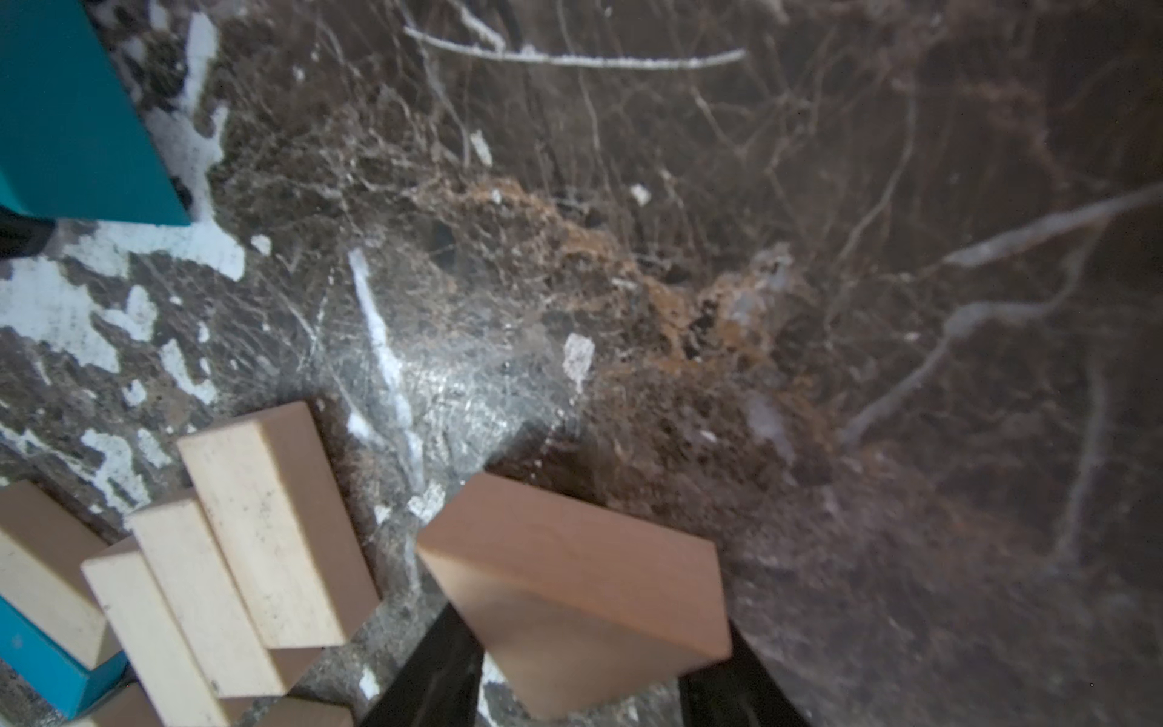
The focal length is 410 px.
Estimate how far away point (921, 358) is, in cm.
7.6
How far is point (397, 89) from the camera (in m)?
0.086
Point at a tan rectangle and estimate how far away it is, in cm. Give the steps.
Location: (244, 670)
Edge pixels: (138, 509), (285, 693)
Span in the image = √((285 - 138)² + (693 - 509)²) = 236 px
Actual span ≈ 6.3 cm
Depth = focal length × actual span / span in the image = 410 × 6.3 / 236 = 10.9 cm
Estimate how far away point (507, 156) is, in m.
0.084
